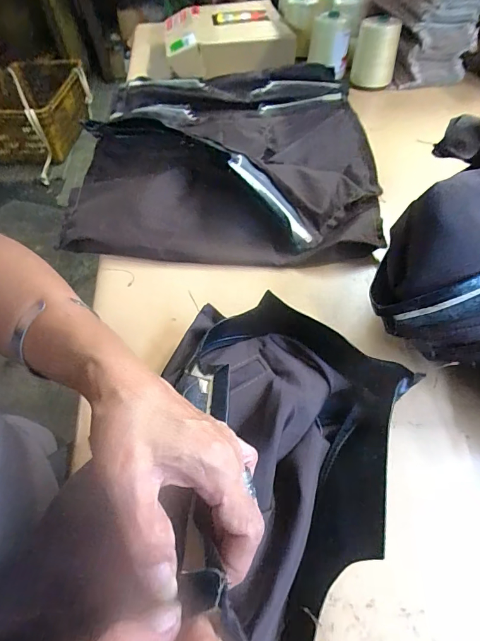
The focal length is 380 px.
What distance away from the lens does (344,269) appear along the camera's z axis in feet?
1.584

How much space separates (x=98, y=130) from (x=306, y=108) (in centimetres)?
36.5

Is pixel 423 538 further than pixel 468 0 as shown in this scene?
No

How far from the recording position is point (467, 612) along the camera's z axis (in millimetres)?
276

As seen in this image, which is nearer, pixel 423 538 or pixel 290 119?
pixel 423 538

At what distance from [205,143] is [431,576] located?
56.9 cm

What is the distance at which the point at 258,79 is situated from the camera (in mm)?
747

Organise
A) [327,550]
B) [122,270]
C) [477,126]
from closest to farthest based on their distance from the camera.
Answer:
[327,550], [477,126], [122,270]

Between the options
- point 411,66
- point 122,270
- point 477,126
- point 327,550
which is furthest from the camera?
point 411,66

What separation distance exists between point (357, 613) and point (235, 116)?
0.744 m

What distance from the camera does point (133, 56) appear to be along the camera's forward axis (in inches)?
41.95

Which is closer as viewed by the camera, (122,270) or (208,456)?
(208,456)

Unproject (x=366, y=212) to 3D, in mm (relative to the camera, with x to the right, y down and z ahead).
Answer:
(170, -146, 519)

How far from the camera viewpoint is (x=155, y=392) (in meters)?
0.195

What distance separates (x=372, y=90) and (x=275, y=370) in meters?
0.708

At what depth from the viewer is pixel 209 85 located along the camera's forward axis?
0.742 m

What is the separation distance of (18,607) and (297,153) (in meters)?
0.624

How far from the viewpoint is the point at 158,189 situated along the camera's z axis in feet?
1.859

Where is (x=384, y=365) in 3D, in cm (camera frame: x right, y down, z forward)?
(12.7, 4.0, 33.9)

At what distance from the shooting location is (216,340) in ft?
1.269

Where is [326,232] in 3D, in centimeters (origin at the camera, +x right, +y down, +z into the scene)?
(11.6, -11.7, 51.5)

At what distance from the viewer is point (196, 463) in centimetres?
17.2

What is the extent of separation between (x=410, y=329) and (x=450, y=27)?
69.8 cm
